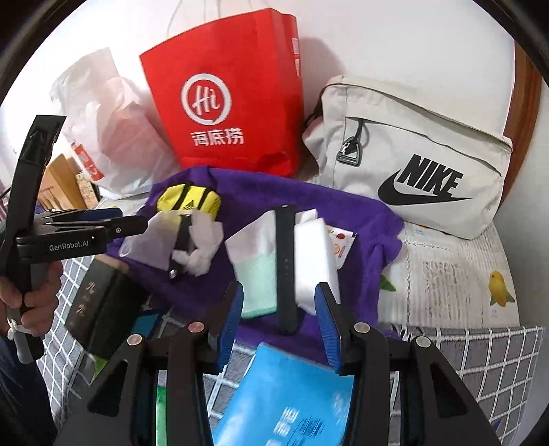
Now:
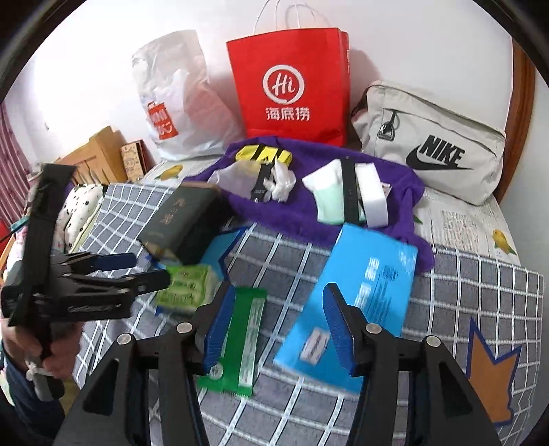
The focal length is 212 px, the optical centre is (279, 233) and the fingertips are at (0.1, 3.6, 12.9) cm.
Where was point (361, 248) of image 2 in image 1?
[276, 391]
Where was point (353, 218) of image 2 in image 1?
[288, 305]
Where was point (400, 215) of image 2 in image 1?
[364, 283]
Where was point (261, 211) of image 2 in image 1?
[178, 289]
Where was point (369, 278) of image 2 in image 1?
[280, 433]
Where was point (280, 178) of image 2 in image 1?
[198, 240]
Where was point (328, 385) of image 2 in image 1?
out of view
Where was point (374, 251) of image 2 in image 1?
[295, 395]
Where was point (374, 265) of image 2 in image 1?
[289, 417]
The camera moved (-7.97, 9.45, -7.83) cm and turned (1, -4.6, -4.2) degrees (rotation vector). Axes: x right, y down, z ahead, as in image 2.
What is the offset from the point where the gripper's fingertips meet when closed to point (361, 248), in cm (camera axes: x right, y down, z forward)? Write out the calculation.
In image 1: (276, 391)
Lens distortion: too large to triangulate
Estimated depth ≈ 19.2 cm
Right of the camera ≈ 7.9 cm
Down from the camera ≈ 1.5 cm
From the fingertips = (right, down, depth) - fingertips = (7.9, 1.5, 19.2) - (0.1, 3.6, 12.9) = (7.8, -2.1, 6.3) cm
Between the fingers? no
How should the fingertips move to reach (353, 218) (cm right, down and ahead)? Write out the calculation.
In image 1: (288, 305)
Lens distortion: small
Corrected for the turn = (288, 305) rotated by (-1, 4.6, 4.2) degrees = (300, 311)
Disparity in y = 311 - 218 = 93 px
Pixels from centre = 311 - 233 = 78 px
Depth = (focal length * move down - pixels from centre * move ahead) / disparity = (212 * 9.45 - 78 * (-7.83)) / 93 = (2003.4 - (-610.74)) / 93 = 2614.14 / 93 = 28.1 cm
Right of the camera ≈ 10.3 cm
Down from the camera ≈ -2.2 cm
From the fingertips = (right, down, depth) - fingertips = (10.3, -2.2, 28.1) - (0.1, 3.6, 12.9) = (10.2, -5.8, 15.2) cm
Between the fingers? no
